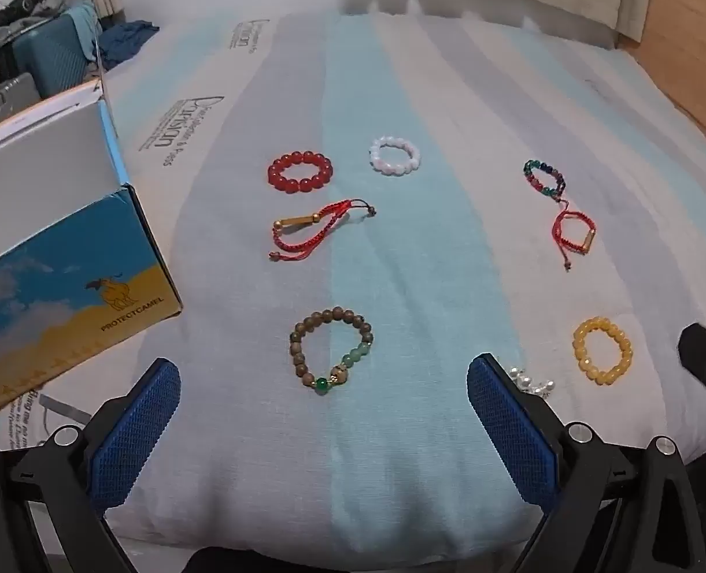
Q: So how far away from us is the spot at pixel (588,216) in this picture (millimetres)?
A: 351 millimetres
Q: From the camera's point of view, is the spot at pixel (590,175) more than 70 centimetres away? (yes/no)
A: no
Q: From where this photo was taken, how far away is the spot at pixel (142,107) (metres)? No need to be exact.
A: 0.54 metres
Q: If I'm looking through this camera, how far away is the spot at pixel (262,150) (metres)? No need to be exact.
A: 0.41 metres
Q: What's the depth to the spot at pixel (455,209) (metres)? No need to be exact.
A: 0.34 metres
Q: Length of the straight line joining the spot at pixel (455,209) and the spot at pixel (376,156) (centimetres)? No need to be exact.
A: 12 centimetres
